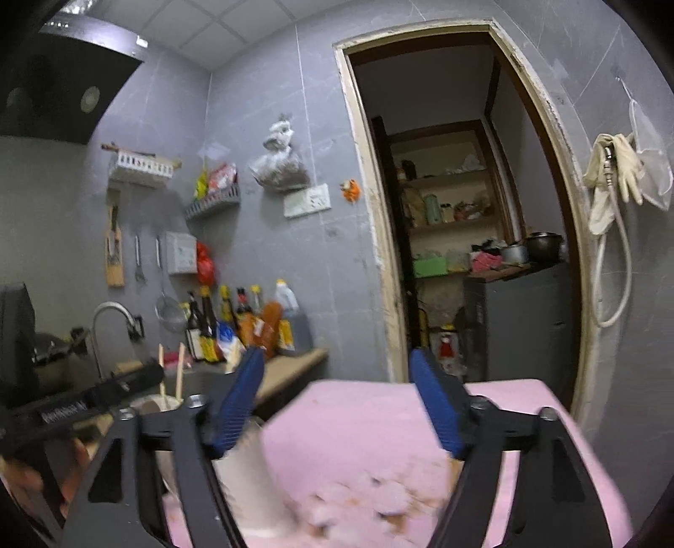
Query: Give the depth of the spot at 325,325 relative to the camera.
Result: 85.8 cm.
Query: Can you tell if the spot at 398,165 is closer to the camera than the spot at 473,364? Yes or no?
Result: No.
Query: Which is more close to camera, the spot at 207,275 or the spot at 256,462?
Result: The spot at 256,462.
